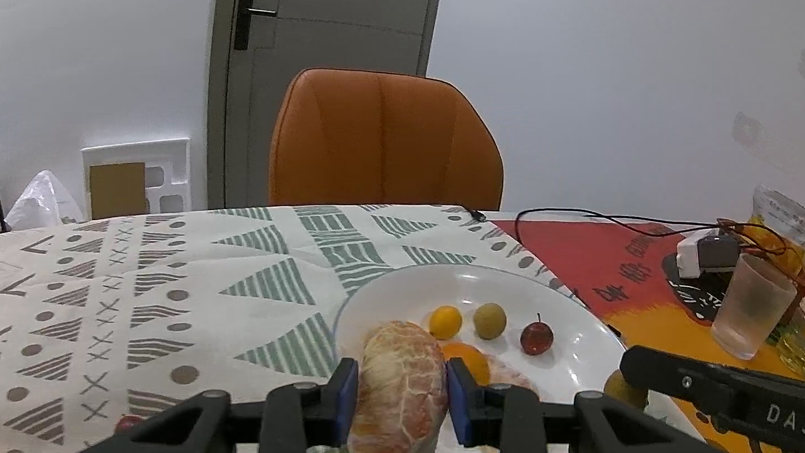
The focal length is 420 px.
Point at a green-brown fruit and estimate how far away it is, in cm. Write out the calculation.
Position in the image: (489, 321)
Edges: (489, 303), (489, 339)
Span in pixels = 339 - 303 = 36 px
Real span ≈ 2.8 cm
Distance from the camera = focal length * real span / span in pixels = 420 * 2.8 / 36 = 32.7 cm
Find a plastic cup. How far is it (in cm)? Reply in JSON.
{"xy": [752, 307], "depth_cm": 32.8}
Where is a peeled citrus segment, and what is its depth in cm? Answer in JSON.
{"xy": [400, 394], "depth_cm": 12.5}
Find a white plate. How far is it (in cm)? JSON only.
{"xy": [587, 338], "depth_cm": 29.1}
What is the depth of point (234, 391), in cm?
22.9
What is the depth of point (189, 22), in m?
1.169
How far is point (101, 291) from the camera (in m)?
0.281
